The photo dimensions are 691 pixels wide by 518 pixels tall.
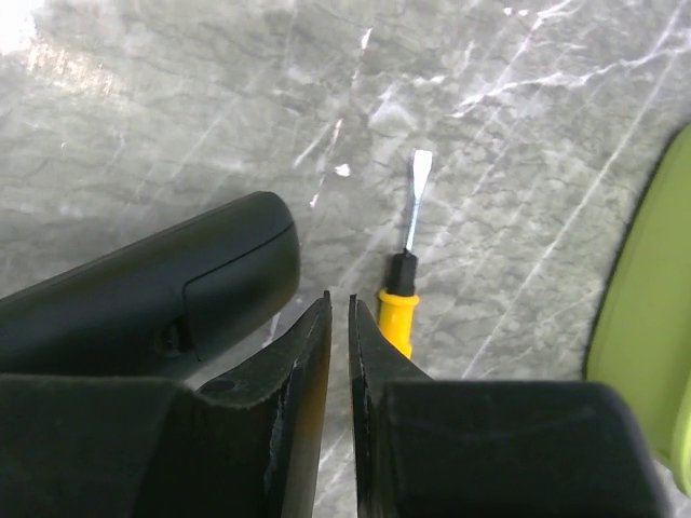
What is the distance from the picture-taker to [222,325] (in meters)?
0.130

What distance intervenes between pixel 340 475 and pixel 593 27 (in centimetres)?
29.0

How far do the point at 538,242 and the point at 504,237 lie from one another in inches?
1.15

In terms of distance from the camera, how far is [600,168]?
10.77 inches

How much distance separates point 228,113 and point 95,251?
0.231ft

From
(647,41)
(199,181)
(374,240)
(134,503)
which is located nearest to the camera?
(134,503)

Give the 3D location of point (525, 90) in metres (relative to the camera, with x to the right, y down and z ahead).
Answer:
(0.094, -0.091, 0.230)

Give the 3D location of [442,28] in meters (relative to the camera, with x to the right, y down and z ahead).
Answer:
(0.042, -0.107, 0.198)

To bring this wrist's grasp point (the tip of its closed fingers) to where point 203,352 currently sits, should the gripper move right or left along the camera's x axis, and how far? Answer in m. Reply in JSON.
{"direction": "left", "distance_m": 0.040}

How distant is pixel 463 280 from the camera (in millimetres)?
238

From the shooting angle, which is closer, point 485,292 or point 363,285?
point 363,285

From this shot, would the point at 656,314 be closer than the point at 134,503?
No

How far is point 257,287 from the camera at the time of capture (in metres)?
0.140

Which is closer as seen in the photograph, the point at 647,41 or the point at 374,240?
the point at 374,240

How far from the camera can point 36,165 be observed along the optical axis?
0.139 meters

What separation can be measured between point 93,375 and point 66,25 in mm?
112

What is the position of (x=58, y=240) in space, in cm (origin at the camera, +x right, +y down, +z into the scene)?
(-10.2, -0.6, 14.6)

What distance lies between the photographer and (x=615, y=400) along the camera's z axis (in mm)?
33

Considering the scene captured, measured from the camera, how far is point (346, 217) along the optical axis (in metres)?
0.196

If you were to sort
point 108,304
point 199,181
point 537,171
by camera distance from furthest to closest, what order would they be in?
1. point 537,171
2. point 199,181
3. point 108,304

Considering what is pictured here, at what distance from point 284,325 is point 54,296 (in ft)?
0.341

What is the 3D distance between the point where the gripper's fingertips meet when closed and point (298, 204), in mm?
57

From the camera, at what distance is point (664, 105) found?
291 millimetres

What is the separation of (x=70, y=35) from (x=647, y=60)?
1.045 feet

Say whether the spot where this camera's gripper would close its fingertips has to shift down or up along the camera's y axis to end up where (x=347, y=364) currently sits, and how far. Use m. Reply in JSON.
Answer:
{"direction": "down", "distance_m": 0.035}

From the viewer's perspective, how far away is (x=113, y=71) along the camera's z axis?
0.143 meters

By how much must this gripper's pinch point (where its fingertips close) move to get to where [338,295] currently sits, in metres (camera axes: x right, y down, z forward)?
(-0.002, 0.000, 0.053)
